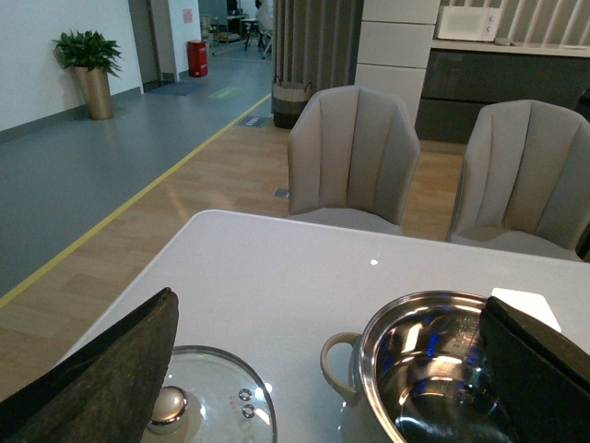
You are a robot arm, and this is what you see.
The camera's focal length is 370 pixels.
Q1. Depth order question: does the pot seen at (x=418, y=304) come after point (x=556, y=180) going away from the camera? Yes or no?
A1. No.

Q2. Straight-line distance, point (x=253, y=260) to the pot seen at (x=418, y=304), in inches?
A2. 14.9

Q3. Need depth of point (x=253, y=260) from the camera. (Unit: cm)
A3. 72.4

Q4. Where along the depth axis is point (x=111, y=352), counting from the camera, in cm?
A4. 7.2

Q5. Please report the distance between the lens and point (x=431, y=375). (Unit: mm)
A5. 428

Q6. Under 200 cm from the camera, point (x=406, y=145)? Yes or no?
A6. Yes.

